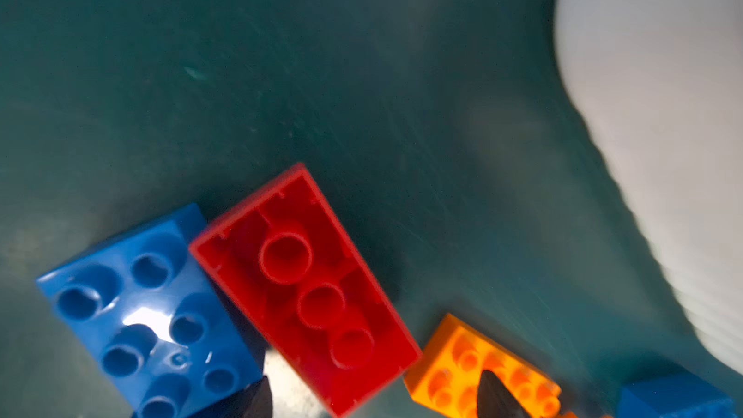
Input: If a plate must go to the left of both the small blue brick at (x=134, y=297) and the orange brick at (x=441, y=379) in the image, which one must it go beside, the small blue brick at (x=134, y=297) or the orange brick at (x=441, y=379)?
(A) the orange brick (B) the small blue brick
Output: B
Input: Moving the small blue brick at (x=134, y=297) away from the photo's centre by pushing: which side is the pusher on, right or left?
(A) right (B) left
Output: A
